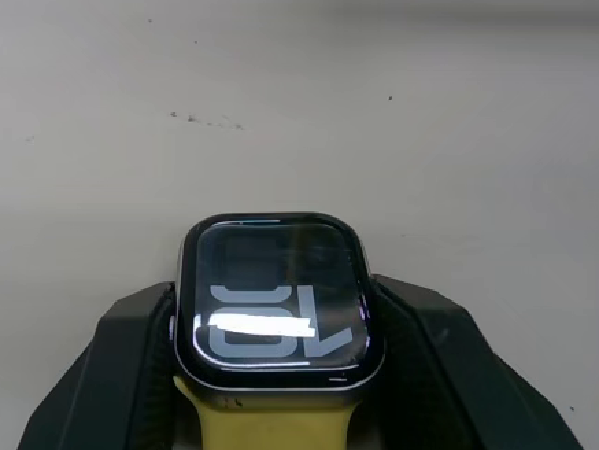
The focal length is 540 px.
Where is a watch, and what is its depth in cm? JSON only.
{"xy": [278, 346], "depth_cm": 8.2}
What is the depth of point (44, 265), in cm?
11.4
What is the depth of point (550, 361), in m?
0.10
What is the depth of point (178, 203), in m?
0.12
